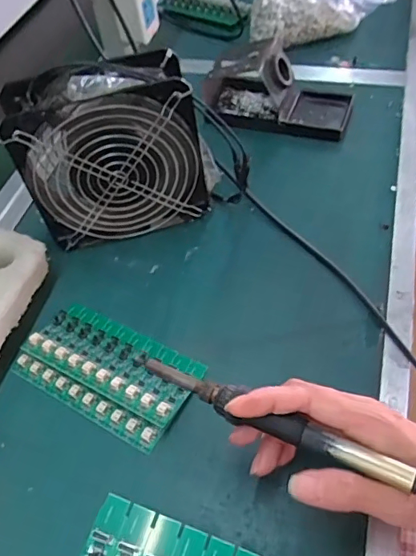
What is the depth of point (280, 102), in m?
0.534
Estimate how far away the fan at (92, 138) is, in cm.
44.6
